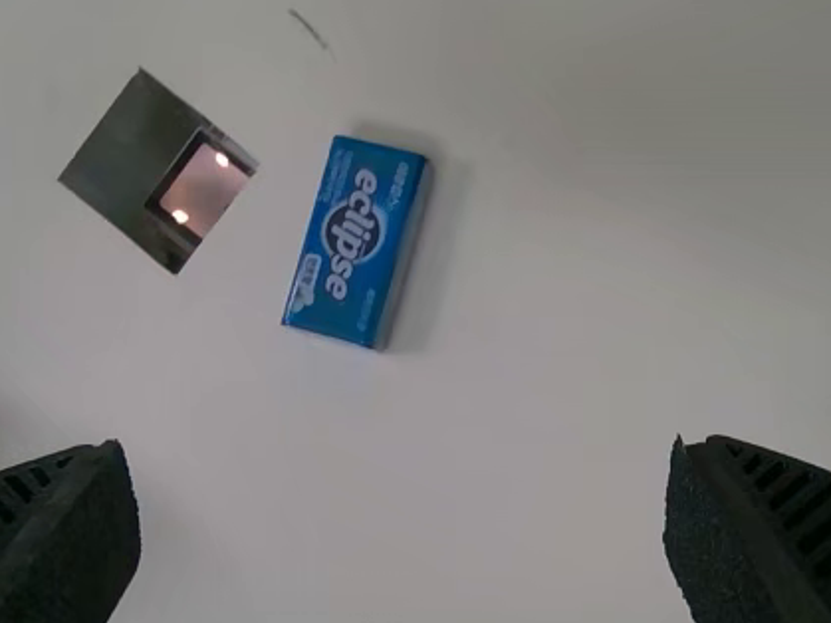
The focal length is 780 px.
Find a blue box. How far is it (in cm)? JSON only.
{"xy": [348, 282], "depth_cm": 29.0}
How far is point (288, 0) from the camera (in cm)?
31.9
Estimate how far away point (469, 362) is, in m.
0.31
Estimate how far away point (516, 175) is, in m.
0.31
